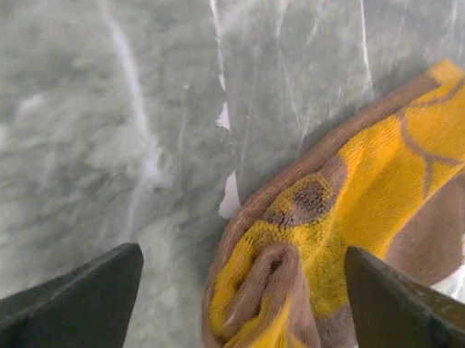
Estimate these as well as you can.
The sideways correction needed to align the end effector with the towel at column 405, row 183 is 7.8 centimetres to the right.
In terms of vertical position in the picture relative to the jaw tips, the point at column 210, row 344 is further down.
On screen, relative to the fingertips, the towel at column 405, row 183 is higher.
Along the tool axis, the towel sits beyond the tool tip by 4.9 centimetres.
